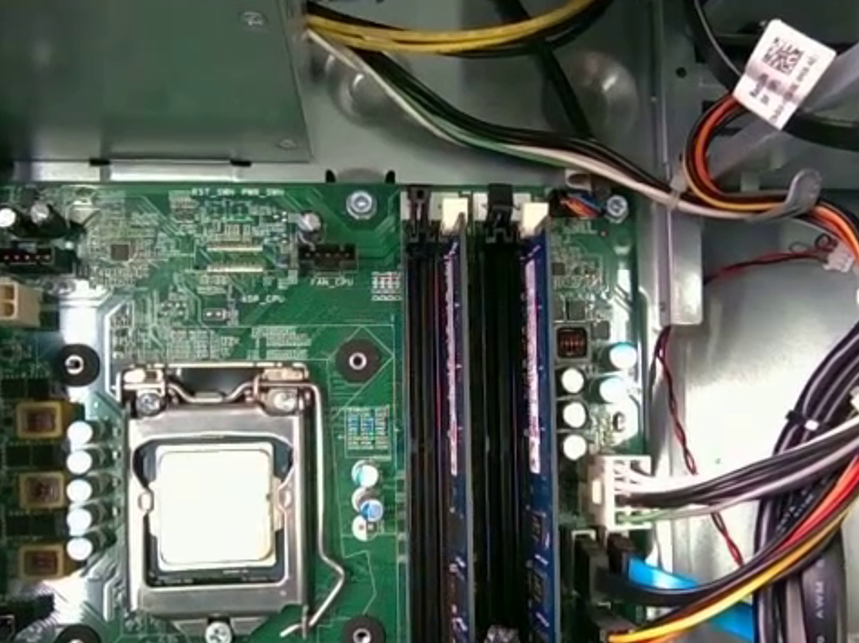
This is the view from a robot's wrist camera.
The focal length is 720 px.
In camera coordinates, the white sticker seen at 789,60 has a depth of 5 inches.
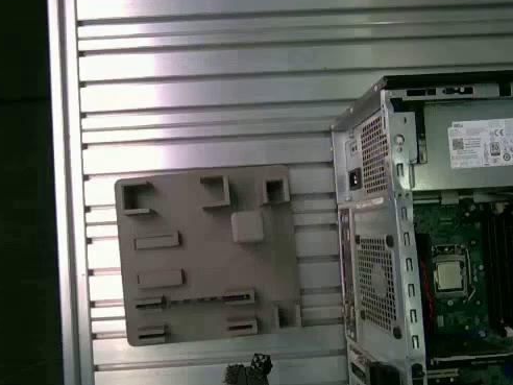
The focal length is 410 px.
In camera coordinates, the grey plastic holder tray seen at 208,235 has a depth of 13 inches.
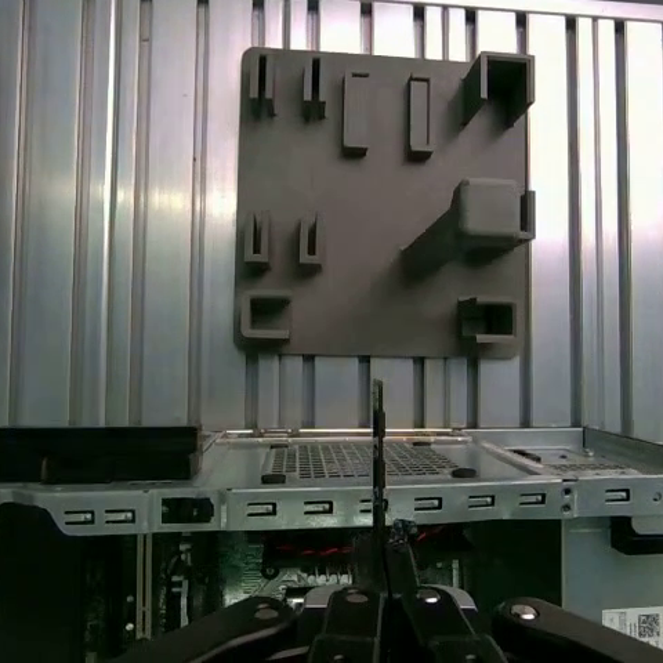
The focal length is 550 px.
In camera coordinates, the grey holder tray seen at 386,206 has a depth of 15 inches.
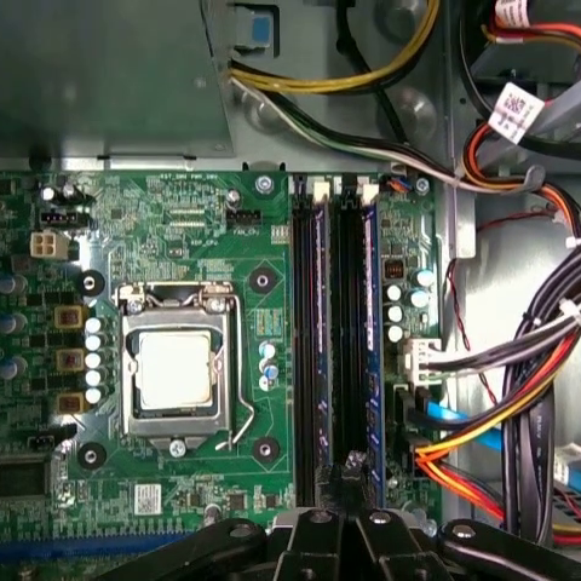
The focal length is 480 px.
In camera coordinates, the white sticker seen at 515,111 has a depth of 6 inches.
